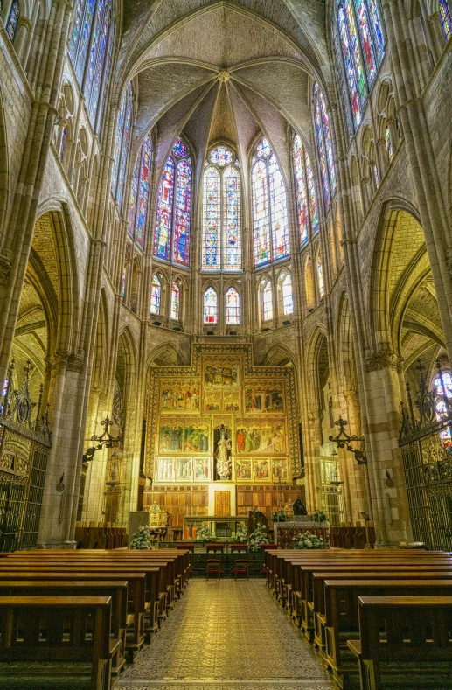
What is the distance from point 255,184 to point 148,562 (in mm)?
30623

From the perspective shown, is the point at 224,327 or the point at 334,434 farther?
the point at 224,327

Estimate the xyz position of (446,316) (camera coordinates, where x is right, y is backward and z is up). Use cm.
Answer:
(496, -1065, 65)

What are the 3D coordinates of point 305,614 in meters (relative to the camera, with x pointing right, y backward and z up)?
(1.11, -6.58, -3.75)

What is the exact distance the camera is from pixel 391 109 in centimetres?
1563

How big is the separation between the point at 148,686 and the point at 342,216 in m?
18.1

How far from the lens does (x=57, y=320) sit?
17.8 metres

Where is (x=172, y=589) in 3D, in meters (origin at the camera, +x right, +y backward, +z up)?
(-1.07, -9.48, -4.91)

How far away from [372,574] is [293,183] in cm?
2898

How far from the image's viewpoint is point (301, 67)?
25.6 m

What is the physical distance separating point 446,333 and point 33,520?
12.6 m

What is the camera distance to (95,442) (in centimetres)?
2106

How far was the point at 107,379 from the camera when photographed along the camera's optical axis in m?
22.1

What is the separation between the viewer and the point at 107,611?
3.76m

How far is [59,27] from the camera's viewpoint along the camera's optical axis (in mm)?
14062

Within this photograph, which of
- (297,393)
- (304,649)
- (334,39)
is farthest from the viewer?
(297,393)

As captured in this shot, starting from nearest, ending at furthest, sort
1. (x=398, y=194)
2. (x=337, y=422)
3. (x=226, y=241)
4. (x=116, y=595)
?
(x=116, y=595)
(x=398, y=194)
(x=337, y=422)
(x=226, y=241)

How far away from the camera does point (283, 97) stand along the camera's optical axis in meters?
29.5

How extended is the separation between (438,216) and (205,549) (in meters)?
14.7

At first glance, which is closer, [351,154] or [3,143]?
[3,143]

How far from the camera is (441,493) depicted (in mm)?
12766

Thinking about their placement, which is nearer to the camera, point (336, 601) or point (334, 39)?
point (336, 601)

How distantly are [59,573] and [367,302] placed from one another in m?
14.3
